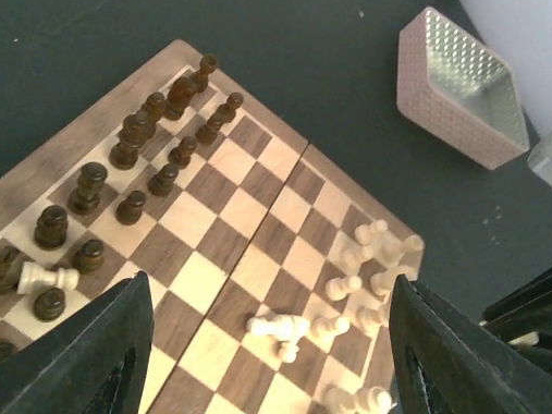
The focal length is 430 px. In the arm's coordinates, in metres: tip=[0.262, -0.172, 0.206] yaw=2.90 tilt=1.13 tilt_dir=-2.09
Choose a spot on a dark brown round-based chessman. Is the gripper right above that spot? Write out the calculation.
Dark brown round-based chessman: at (49, 304)
Spot straight below the gripper: (98, 386)
Error right in the picture ≈ -0.039 m
Error up in the picture ≈ 0.028 m
Picture right, in the arm's axes = (cos(yaw), sin(yaw)) = (cos(2.90), sin(2.90)) = (-0.971, 0.239)
Picture up, in the arm's axes = (-sin(yaw), cos(yaw)) = (-0.239, -0.971)
Move = error right · picture right + error up · picture up = -0.039 · (-0.971, 0.239) + 0.028 · (-0.239, -0.971) = (0.031, -0.037) m
Goal = tip + move = (0.262, -0.172) + (0.031, -0.037) = (0.293, -0.209) m
Length of the move = √(0.031² + (-0.037)²) = 0.048 m
Lined up (within 0.02 m)? 0.048 ≥ 0.02, so no
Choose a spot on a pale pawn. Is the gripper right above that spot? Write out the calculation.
Pale pawn: at (338, 288)
Spot straight below the gripper: (98, 386)
Error right in the picture ≈ 0.144 m
Error up in the picture ≈ 0.068 m
Picture right, in the arm's axes = (cos(yaw), sin(yaw)) = (cos(2.90), sin(2.90)) = (-0.971, 0.239)
Picture up, in the arm's axes = (-sin(yaw), cos(yaw)) = (-0.239, -0.971)
Move = error right · picture right + error up · picture up = 0.144 · (-0.971, 0.239) + 0.068 · (-0.239, -0.971) = (-0.156, -0.032) m
Goal = tip + move = (0.262, -0.172) + (-0.156, -0.032) = (0.106, -0.204) m
Length of the move = √((-0.156)² + (-0.032)²) = 0.159 m
Lined up (within 0.02 m)? 0.159 ≥ 0.02, so no
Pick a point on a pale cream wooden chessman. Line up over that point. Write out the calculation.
Pale cream wooden chessman: at (35, 278)
Spot straight below the gripper: (98, 386)
Error right in the picture ≈ -0.047 m
Error up in the picture ≈ 0.042 m
Picture right, in the arm's axes = (cos(yaw), sin(yaw)) = (cos(2.90), sin(2.90)) = (-0.971, 0.239)
Picture up, in the arm's axes = (-sin(yaw), cos(yaw)) = (-0.239, -0.971)
Move = error right · picture right + error up · picture up = -0.047 · (-0.971, 0.239) + 0.042 · (-0.239, -0.971) = (0.036, -0.052) m
Goal = tip + move = (0.262, -0.172) + (0.036, -0.052) = (0.298, -0.224) m
Length of the move = √(0.036² + (-0.052)²) = 0.063 m
Lined up already (within 0.02 m)? 0.063 ≥ 0.02, so no
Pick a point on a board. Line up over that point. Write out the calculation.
Board: at (260, 202)
Spot straight below the gripper: (98, 386)
Error right in the picture ≈ 0.084 m
Error up in the picture ≈ 0.126 m
Picture right, in the arm's axes = (cos(yaw), sin(yaw)) = (cos(2.90), sin(2.90)) = (-0.971, 0.239)
Picture up, in the arm's axes = (-sin(yaw), cos(yaw)) = (-0.239, -0.971)
Move = error right · picture right + error up · picture up = 0.084 · (-0.971, 0.239) + 0.126 · (-0.239, -0.971) = (-0.112, -0.102) m
Goal = tip + move = (0.262, -0.172) + (-0.112, -0.102) = (0.150, -0.274) m
Length of the move = √((-0.112)² + (-0.102)²) = 0.151 m
Lined up already (within 0.02 m)? 0.151 ≥ 0.02, so no
